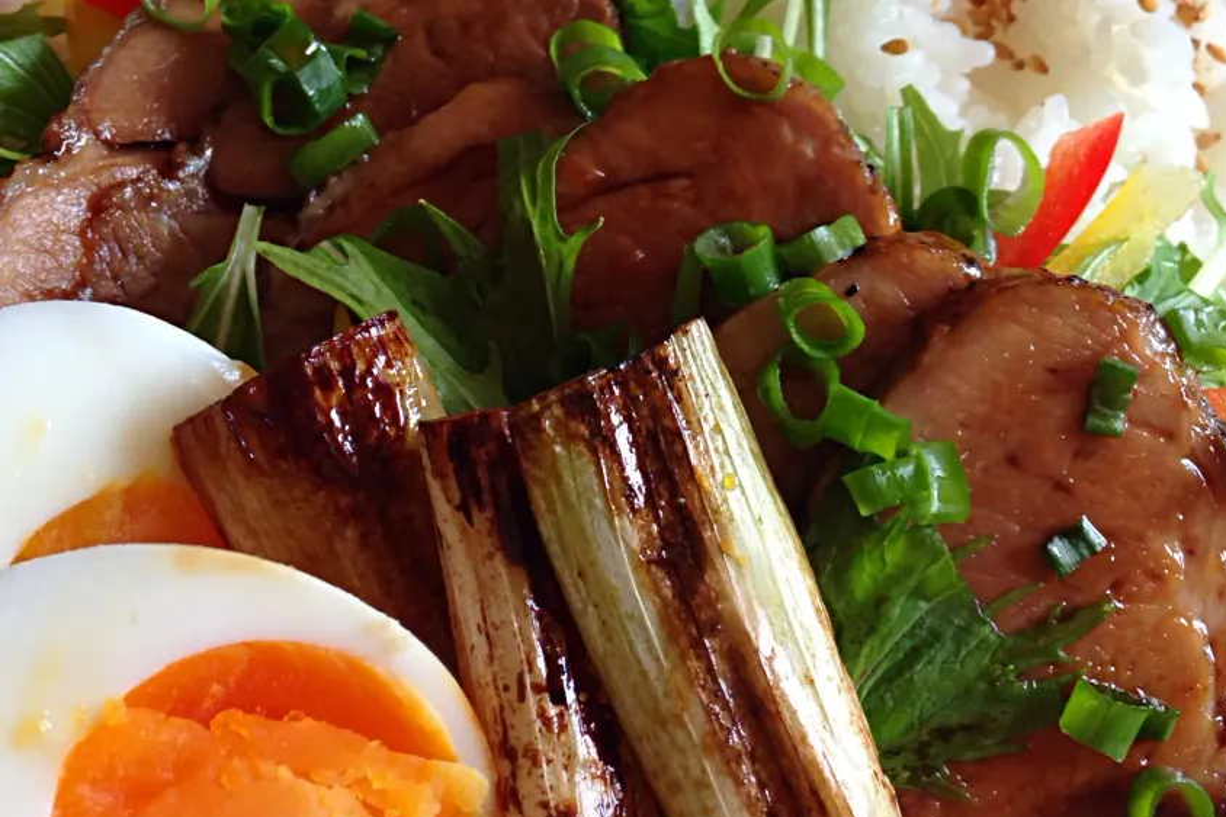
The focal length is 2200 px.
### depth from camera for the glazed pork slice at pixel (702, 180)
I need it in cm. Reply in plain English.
20.5 cm.

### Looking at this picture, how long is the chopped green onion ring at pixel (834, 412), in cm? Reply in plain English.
1.4 cm.

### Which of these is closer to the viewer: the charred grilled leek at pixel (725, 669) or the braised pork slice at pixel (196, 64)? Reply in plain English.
The charred grilled leek is nearer.

